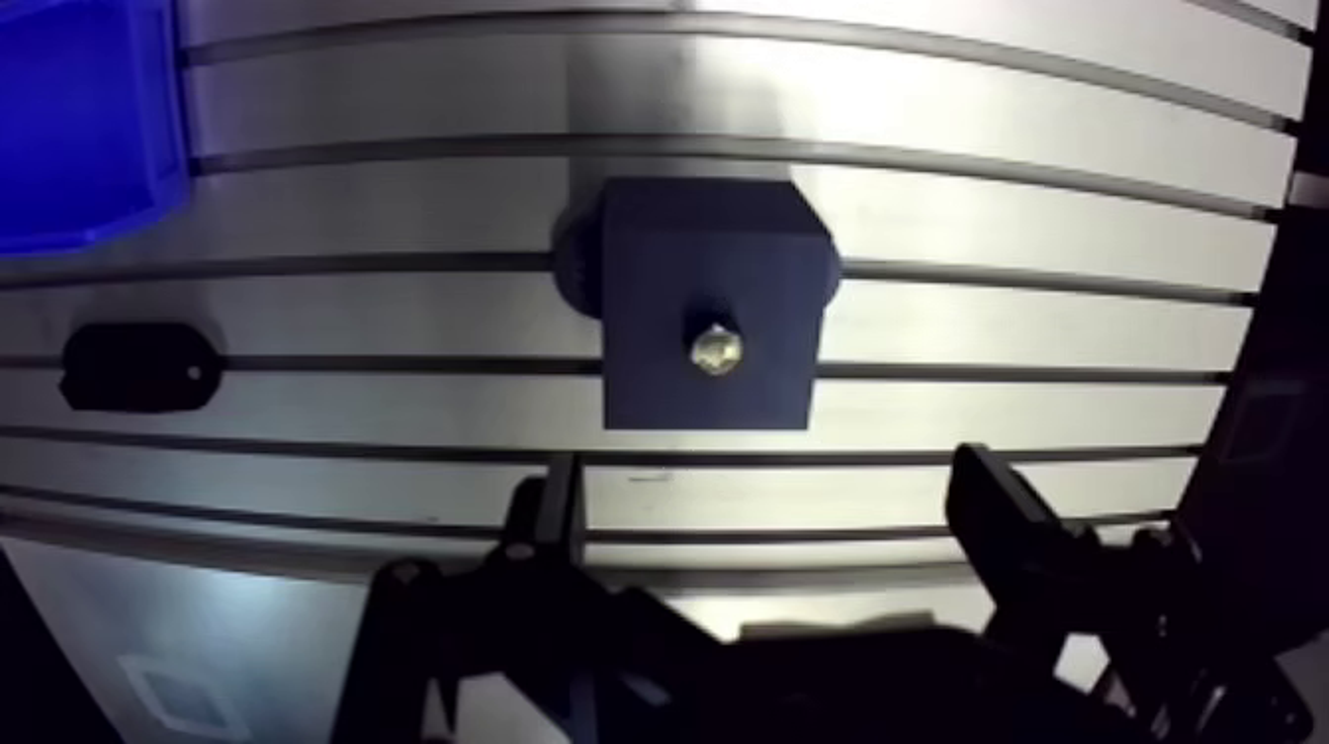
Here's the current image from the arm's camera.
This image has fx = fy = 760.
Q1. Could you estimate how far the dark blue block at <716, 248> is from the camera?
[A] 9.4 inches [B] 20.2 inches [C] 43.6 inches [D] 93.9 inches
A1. [A] 9.4 inches

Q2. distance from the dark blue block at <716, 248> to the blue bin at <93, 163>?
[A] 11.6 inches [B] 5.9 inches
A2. [A] 11.6 inches

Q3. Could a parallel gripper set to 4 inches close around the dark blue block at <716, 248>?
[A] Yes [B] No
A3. [A] Yes

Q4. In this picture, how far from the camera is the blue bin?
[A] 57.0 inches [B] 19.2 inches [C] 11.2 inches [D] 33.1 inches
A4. [C] 11.2 inches

